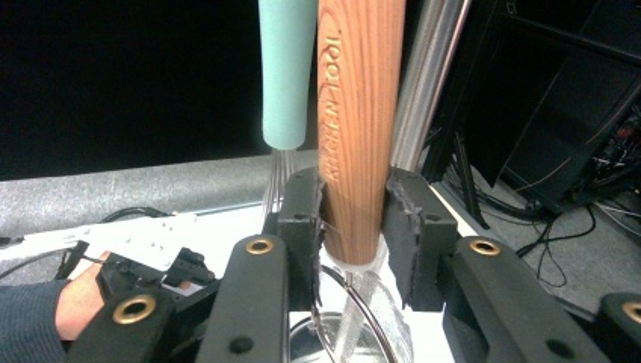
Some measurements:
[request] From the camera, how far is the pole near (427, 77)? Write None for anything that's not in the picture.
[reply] 13 cm
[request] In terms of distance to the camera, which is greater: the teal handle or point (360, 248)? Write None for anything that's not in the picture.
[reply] the teal handle
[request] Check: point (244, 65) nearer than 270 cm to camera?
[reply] yes
